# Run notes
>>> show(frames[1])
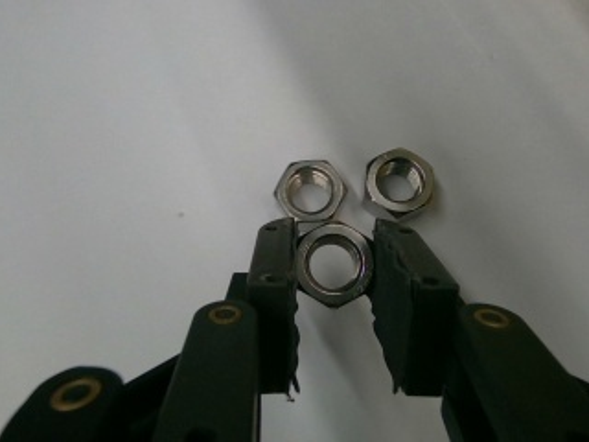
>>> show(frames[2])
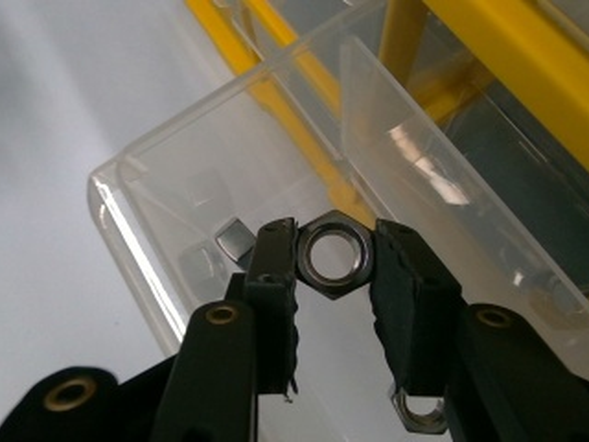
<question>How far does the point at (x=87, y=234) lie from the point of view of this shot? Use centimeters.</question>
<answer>30.6 cm</answer>
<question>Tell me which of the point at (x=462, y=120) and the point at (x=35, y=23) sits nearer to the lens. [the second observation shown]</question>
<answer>The point at (x=462, y=120)</answer>
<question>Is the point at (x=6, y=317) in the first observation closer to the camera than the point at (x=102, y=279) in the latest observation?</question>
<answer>Yes</answer>
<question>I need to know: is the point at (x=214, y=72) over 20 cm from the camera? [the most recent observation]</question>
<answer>Yes</answer>
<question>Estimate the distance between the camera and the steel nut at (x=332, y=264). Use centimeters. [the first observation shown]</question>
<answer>11.3 cm</answer>
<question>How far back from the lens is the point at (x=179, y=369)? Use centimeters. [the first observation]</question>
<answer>5.6 cm</answer>
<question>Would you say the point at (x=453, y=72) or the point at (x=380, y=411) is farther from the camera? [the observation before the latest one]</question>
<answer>The point at (x=453, y=72)</answer>
